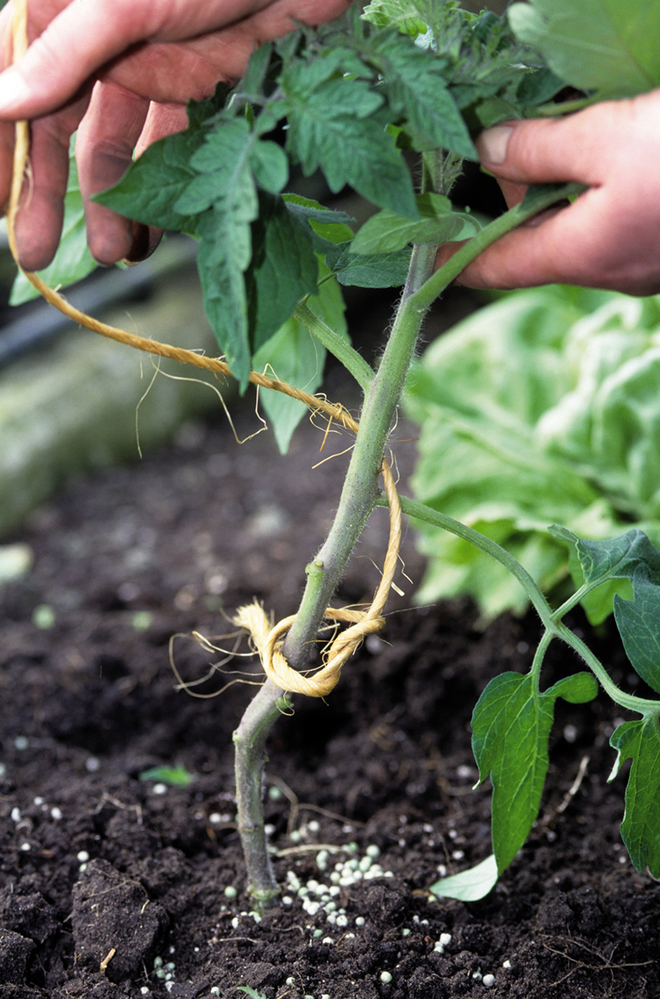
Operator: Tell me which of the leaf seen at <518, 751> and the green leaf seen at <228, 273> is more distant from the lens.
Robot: leaf
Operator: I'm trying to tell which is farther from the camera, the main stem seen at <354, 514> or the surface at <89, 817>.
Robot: surface at <89, 817>
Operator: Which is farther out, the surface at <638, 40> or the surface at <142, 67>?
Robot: surface at <142, 67>
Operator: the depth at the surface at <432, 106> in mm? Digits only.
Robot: 282
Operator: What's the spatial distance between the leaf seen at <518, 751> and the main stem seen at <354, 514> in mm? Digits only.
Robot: 74
